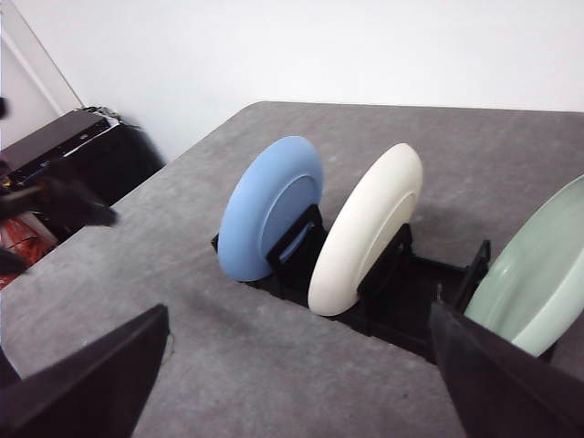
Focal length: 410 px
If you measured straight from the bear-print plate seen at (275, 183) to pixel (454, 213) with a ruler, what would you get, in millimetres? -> I don't see the bear-print plate anywhere in the frame.
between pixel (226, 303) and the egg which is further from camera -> This photo doesn't show any egg.
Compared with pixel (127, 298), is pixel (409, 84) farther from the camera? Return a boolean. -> true
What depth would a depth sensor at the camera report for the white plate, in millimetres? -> about 349mm
